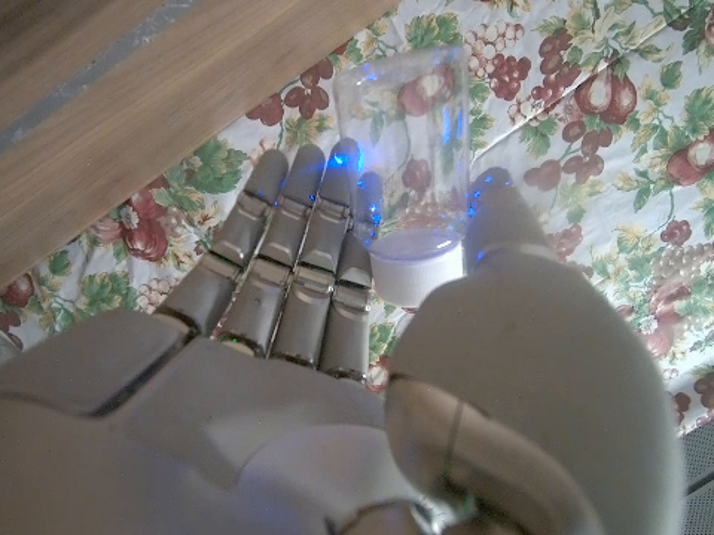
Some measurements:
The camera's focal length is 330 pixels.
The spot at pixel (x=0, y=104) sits 18 cm from the camera.
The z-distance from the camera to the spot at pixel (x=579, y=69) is 50 cm.
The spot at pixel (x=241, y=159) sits 47 cm from the camera.
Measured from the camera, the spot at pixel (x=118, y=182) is 38 cm away.
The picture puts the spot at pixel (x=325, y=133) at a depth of 48 cm.
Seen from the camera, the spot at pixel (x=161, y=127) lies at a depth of 33 cm.
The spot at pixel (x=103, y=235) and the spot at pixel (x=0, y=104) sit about 33 cm from each other.
